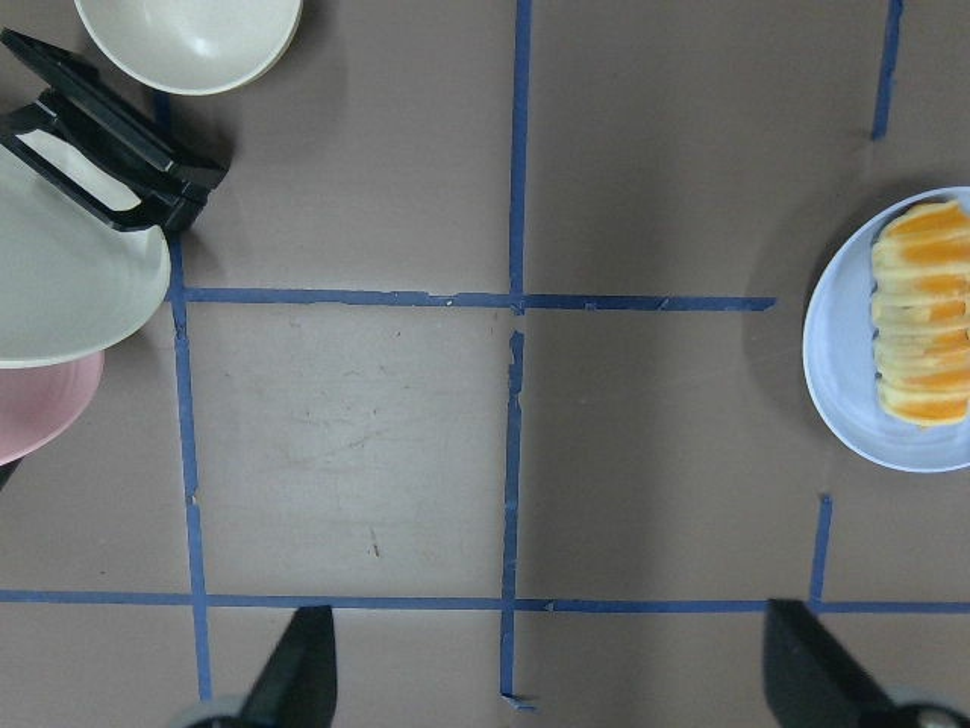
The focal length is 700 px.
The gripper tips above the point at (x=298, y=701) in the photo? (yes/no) Yes.
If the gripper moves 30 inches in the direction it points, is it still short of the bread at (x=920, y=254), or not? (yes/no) No.
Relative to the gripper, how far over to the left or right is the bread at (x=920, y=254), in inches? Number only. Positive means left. -10.4
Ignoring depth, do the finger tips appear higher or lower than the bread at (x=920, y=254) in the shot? Lower.
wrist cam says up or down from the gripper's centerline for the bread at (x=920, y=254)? up
